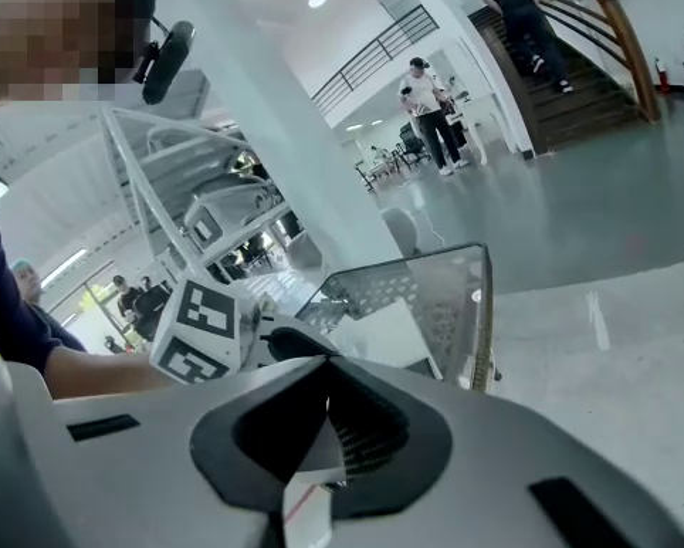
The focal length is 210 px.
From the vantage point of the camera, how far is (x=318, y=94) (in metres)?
4.924

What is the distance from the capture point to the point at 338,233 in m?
0.804

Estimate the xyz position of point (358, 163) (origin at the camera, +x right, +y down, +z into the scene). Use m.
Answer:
(0.493, -3.115, 5.553)

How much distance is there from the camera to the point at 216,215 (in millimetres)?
709

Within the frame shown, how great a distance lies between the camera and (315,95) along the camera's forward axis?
4.920 m

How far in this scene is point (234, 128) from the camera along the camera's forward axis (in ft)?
2.403

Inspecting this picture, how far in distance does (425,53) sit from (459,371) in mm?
6083

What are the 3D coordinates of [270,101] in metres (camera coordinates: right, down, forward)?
(-0.243, -0.585, 0.563)

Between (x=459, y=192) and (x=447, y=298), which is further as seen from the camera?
(x=459, y=192)

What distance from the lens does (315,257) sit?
1.256 metres

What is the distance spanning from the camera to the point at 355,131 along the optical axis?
17.542 feet

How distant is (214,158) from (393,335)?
1.132 meters

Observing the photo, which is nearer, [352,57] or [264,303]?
[264,303]

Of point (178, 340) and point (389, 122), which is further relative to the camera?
point (389, 122)

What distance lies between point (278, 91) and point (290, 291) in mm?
969

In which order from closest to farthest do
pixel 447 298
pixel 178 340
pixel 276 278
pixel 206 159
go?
pixel 178 340
pixel 447 298
pixel 206 159
pixel 276 278

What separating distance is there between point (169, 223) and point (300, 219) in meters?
0.492

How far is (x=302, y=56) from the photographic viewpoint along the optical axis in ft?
12.797

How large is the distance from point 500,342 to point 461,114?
96.42 inches

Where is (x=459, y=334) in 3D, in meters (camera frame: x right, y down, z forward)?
(0.217, 0.116, 0.373)

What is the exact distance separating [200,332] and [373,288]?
0.570 m

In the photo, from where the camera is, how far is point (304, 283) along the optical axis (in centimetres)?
117.7

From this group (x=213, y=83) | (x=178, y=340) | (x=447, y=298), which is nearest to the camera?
(x=178, y=340)
